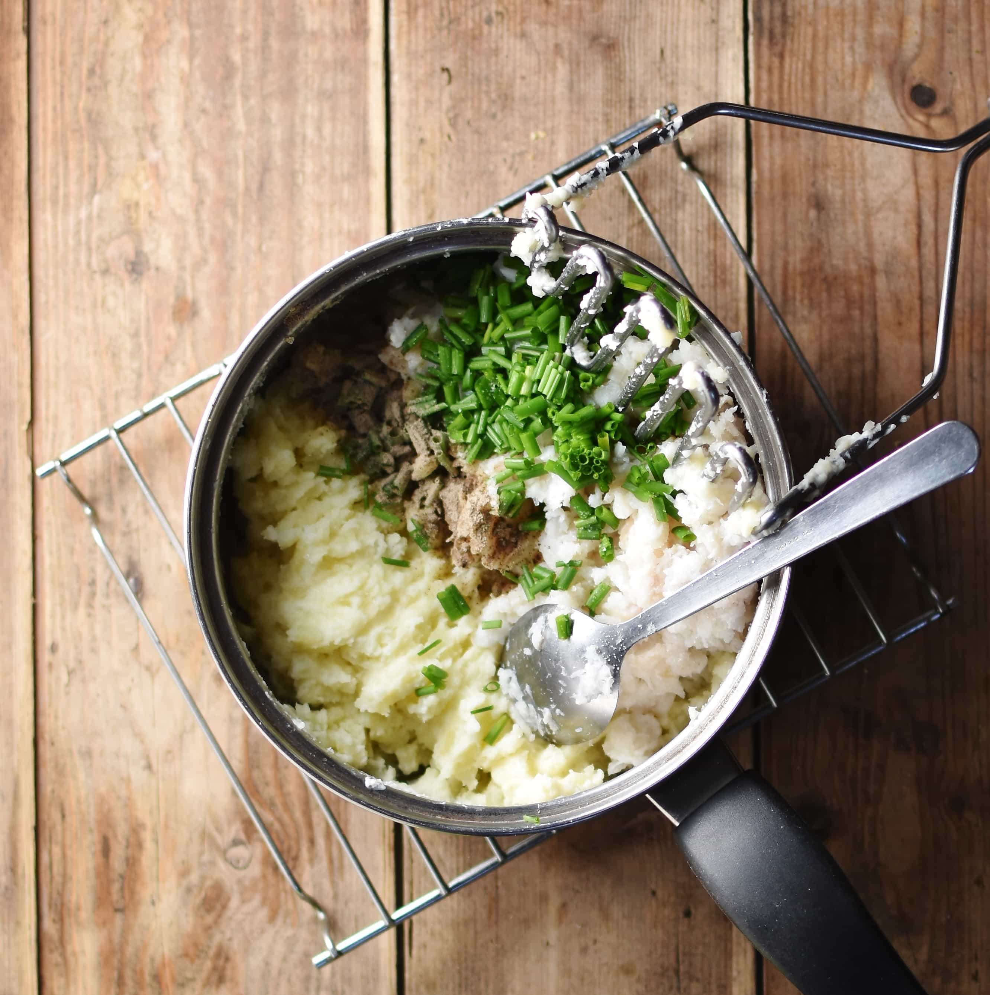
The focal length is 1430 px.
Quick check: how far is the saucepan rim near <214, 566> from the spoon handle near <822, 523>? Answer in a sentence. -> I get 201 mm.
Quick check: how far is the spot at pixel <92, 732> from the spot at pixel <721, 16>? Answer in a sentence. -> I get 379 mm.
Quick check: how far is the spot at pixel <93, 330> from the spot at pixel <449, 339>? Answer in a sentence. -> I get 156 mm.
What distance separates the spoon handle near <822, 523> from the camera? Tell me briefly. -> Looks like 445 mm.
Is it the saucepan rim or the spot at pixel <721, 16> that's farther from the camera? Answer in a sentence. -> That would be the spot at pixel <721, 16>.
What's the depth to the spot at pixel <93, 330>? Answer in a sentence. -> I'd say 573 mm.
What's the distance from my viewpoint to the spot at pixel <449, 339>? Answer in a sentence. -> Its depth is about 515 mm.
